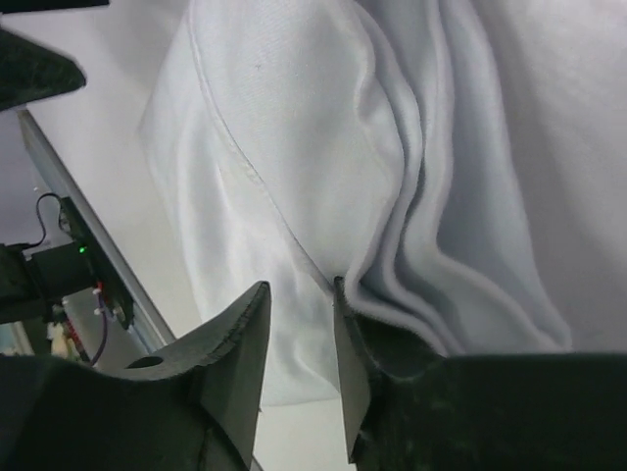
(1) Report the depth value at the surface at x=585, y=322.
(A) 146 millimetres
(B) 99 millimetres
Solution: B
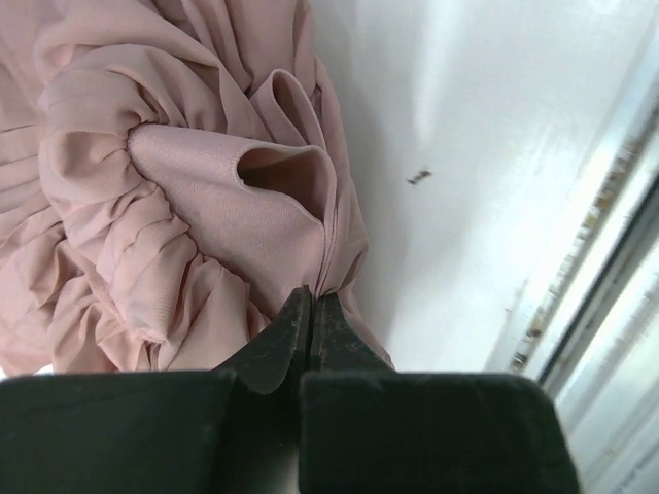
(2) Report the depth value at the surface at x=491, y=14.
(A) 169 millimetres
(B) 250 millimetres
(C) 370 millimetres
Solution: A
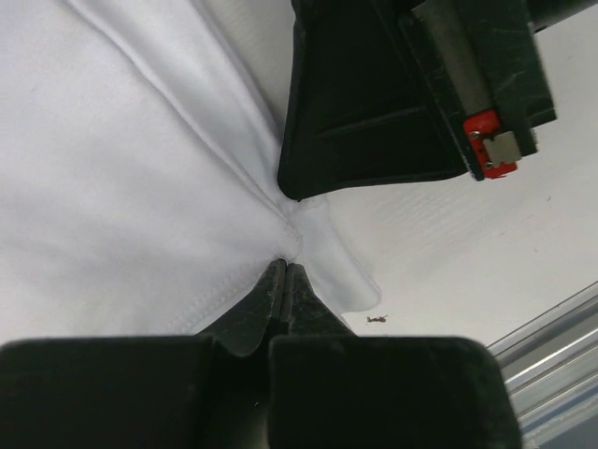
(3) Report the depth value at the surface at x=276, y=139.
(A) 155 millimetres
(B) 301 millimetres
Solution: A
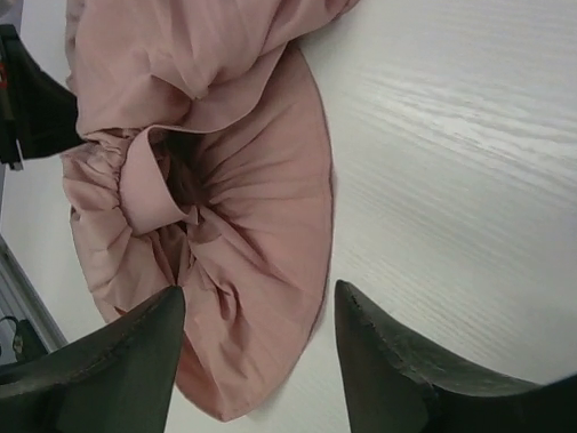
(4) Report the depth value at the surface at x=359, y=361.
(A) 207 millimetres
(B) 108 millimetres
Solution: B
